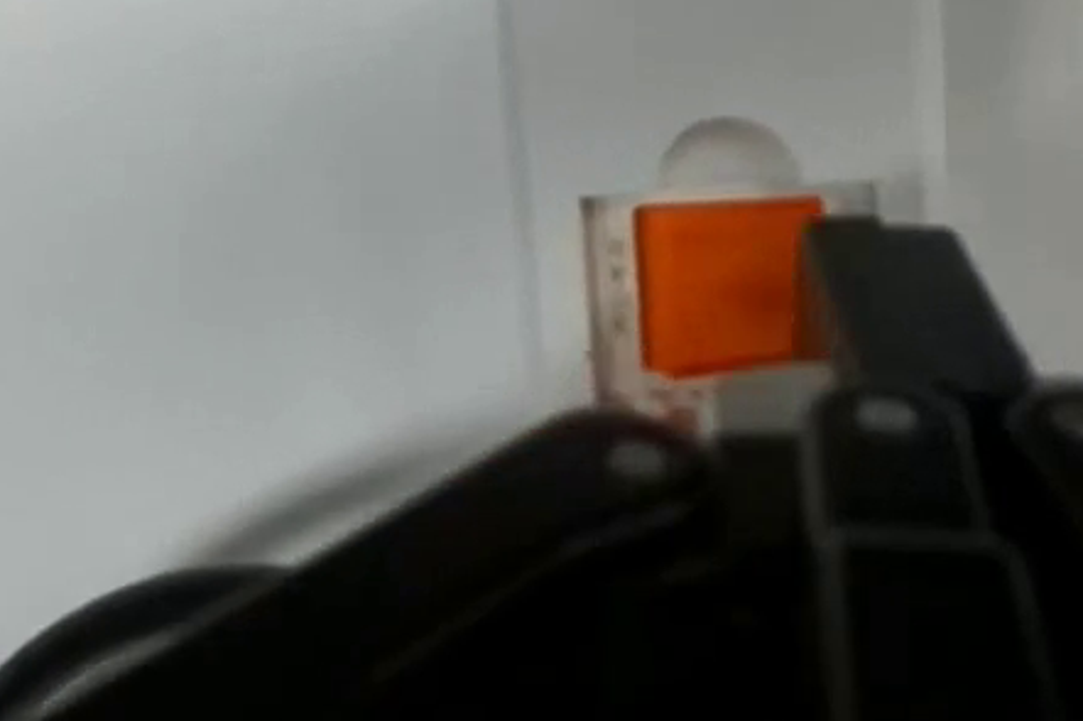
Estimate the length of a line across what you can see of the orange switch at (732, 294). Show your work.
True size ≈ 2.0 cm
Edge pixels: (728, 202), (736, 369)
Size in pixels = √((736 − 728)² + (369 − 202)²) = 167 px
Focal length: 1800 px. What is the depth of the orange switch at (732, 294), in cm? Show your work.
Distance from the camera = focal length × true size ÷ size in pixels = 1800 × 2.0 ÷ 167 = 21.6 cm
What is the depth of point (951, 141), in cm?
23.5
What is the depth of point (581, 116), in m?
0.20
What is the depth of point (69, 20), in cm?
23.9
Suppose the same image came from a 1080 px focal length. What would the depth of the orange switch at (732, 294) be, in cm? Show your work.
Distance from the camera = focal length × true size ÷ size in pixels = 1080 × 2.0 ÷ 167 = 12.9 cm
